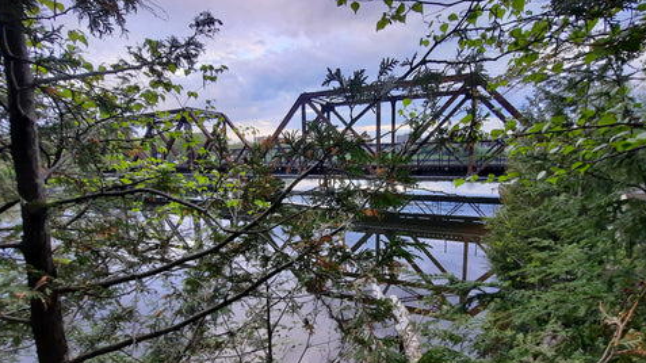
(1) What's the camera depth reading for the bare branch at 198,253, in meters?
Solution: 1.23 meters
